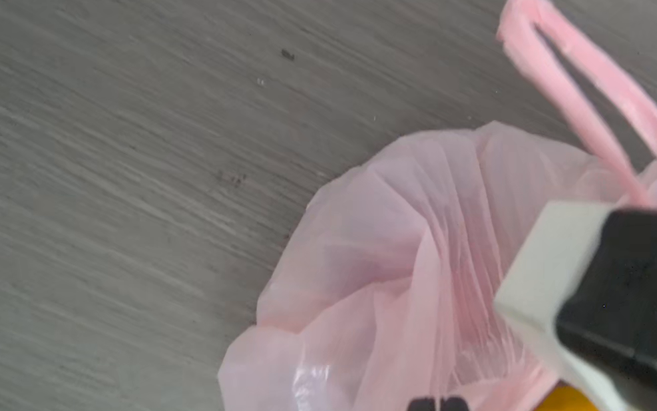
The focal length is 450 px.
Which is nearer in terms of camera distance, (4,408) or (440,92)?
(4,408)

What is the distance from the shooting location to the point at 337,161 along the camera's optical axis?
27.9 cm

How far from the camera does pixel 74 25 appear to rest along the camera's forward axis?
0.932 ft

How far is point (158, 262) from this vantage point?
26.5 cm

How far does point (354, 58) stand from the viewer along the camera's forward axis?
29.0 cm

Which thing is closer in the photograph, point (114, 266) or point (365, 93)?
point (114, 266)

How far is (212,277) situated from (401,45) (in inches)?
6.99

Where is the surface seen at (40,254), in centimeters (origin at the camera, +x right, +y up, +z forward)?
(-13.7, -2.1, 26.4)

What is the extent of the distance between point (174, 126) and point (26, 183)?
72 millimetres

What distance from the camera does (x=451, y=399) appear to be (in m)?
0.09

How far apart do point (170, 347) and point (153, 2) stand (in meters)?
0.18

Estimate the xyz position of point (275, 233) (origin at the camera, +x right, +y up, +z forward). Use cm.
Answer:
(-2.6, -1.4, 27.0)

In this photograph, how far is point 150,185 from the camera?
27.2cm

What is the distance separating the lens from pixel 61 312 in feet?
0.85

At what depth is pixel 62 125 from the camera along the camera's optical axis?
0.28 meters

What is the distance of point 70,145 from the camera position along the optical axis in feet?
0.90

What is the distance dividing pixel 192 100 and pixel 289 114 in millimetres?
54

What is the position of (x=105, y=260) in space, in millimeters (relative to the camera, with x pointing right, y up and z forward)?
(-109, -24, 265)

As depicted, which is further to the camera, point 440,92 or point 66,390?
point 440,92
